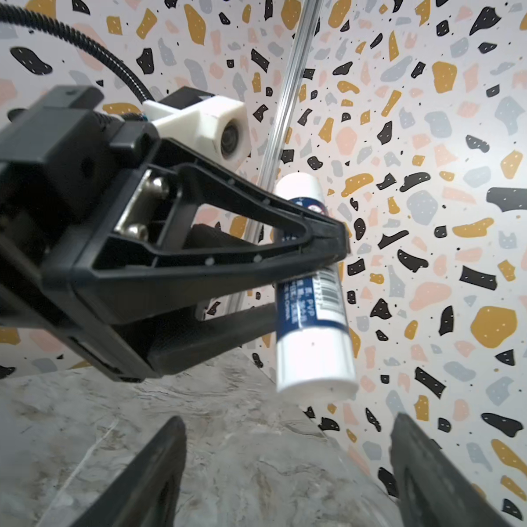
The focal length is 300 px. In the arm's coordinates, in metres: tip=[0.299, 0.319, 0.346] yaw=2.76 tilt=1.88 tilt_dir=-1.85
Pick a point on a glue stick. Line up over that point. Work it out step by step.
Glue stick: at (315, 351)
Spot straight below the gripper: (286, 430)
Error right in the picture ~ 0.000 m
Error up in the picture ~ -0.005 m (as if seen from straight overhead; perspective puts the point's pixel above the landing spot)
Picture right, in the arm's axes = (cos(yaw), sin(yaw)) = (cos(2.76), sin(2.76)) = (-0.928, 0.372)
Picture up, in the arm's axes = (-sin(yaw), cos(yaw)) = (-0.372, -0.928)
Move = error right * picture right + error up * picture up = 0.000 * (-0.928, 0.372) + (-0.005) * (-0.372, -0.928) = (0.002, 0.005) m
Target = tip + move = (0.299, 0.319) + (0.002, 0.005) = (0.301, 0.324) m
Distance to move = sqrt(0.002**2 + 0.005**2) = 0.005 m
Lined up already (within 0.02 m)? 0.005 < 0.02, so yes
